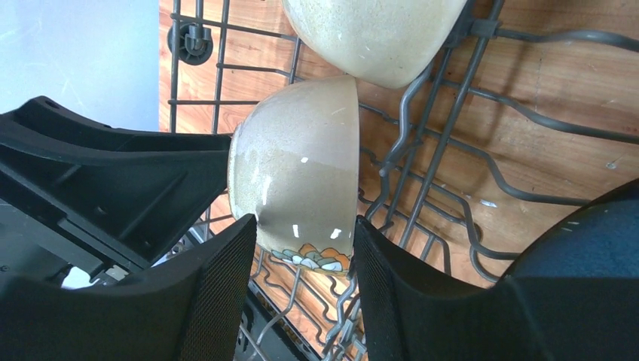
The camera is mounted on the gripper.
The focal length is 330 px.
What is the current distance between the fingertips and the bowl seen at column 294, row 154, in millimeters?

31

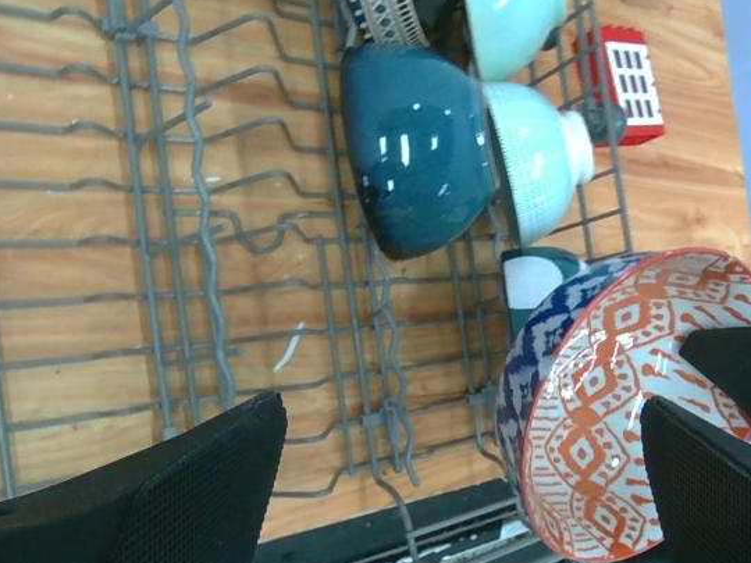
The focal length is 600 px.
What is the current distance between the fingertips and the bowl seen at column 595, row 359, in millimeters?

113

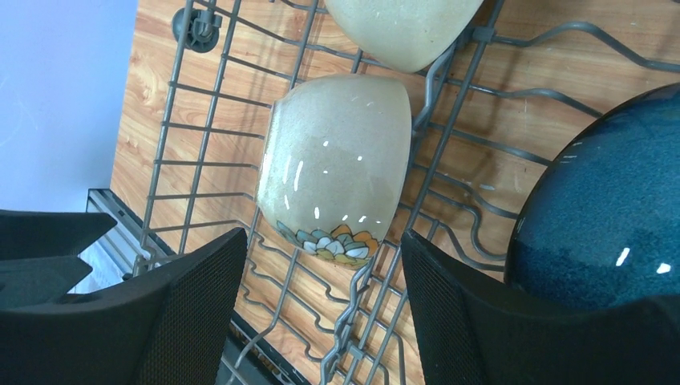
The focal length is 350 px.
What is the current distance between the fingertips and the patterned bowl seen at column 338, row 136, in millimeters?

45

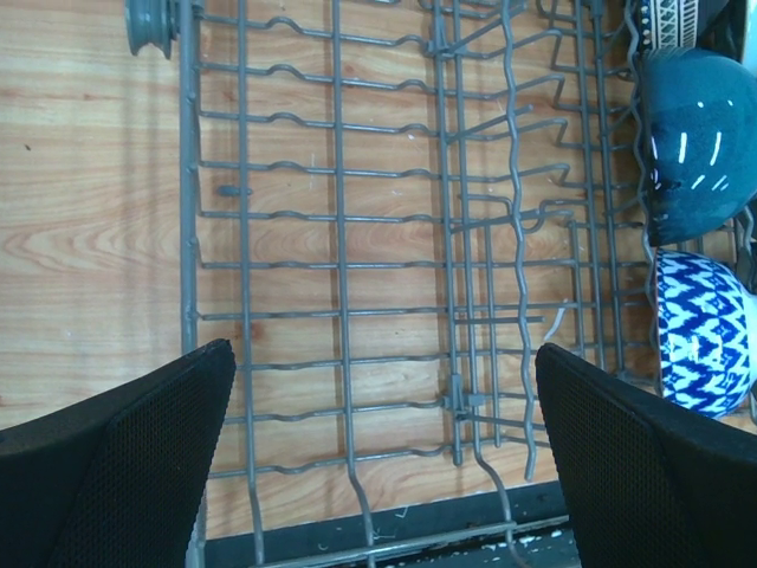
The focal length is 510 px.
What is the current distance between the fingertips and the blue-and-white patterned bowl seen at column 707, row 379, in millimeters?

223

